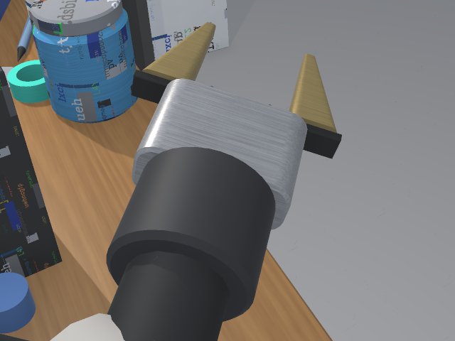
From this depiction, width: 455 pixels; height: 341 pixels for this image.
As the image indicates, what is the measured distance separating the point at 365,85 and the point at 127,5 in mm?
799

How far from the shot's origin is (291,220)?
1697 millimetres

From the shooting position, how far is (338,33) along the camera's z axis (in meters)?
2.420

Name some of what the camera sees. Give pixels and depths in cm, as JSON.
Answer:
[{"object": "pen", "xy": [25, 39], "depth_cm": 72.7}, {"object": "jar", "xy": [85, 57], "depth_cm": 56.7}]

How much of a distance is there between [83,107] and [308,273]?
3.460 feet

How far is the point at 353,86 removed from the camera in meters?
2.153

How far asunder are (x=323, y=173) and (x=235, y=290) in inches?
61.13

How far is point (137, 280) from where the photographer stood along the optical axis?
285mm

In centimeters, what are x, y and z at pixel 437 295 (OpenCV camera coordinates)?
(46.9, 28.0, 149.2)

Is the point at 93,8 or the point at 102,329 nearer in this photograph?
the point at 102,329

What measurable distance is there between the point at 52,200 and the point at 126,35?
0.160 metres

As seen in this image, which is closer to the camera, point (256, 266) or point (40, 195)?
point (256, 266)

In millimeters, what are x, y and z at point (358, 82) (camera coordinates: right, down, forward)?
(426, -287, 2171)

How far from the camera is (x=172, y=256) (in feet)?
0.949

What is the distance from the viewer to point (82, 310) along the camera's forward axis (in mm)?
450

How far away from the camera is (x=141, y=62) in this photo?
2.162 meters

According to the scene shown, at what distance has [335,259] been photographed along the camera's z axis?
158.9 cm

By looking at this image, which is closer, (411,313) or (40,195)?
(40,195)
